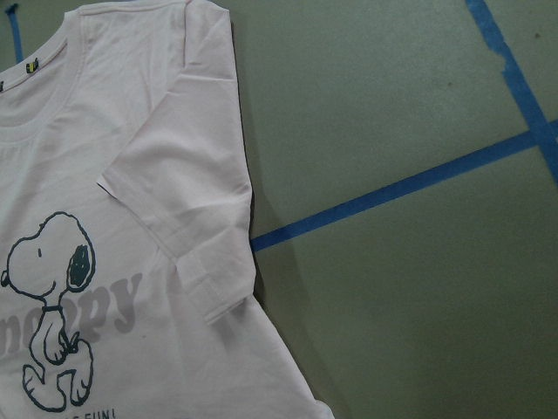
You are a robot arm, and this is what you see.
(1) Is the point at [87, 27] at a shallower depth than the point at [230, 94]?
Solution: No.
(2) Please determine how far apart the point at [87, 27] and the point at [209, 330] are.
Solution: ~31.6 centimeters.
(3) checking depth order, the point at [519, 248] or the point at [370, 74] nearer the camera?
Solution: The point at [519, 248].
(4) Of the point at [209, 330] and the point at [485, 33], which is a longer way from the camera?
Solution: The point at [209, 330].
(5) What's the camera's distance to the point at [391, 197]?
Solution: ~26.3 centimeters.
